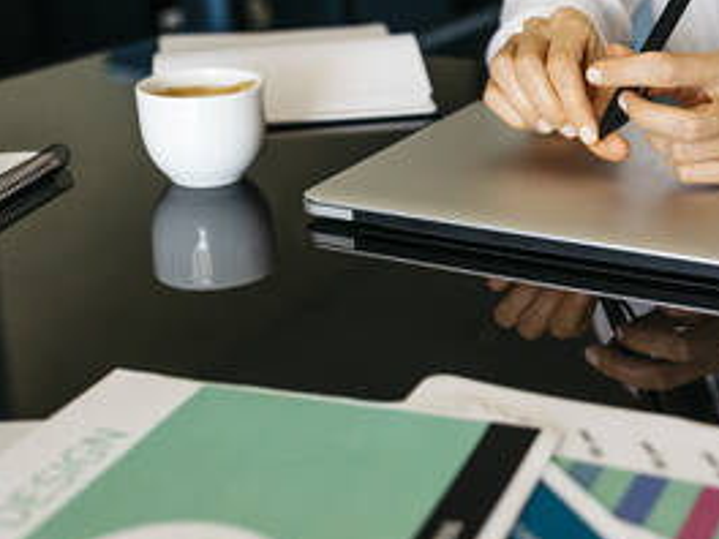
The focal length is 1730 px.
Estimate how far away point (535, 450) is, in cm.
66.4
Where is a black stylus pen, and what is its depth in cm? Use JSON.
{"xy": [660, 36], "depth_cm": 92.3}
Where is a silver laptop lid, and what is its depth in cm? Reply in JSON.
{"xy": [665, 213], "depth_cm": 83.2}
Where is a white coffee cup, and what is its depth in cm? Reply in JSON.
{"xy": [202, 123], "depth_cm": 90.4}
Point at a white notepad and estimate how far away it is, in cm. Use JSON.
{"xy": [317, 72], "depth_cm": 110.9}
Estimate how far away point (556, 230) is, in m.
0.815
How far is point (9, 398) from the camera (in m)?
0.709
